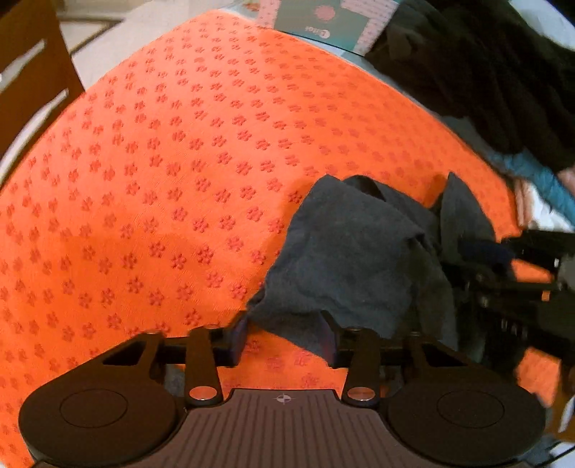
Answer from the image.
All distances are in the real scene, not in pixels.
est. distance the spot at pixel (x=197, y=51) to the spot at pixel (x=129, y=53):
84mm
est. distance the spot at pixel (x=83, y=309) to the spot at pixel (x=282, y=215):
158mm
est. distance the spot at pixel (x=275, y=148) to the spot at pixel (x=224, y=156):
42mm
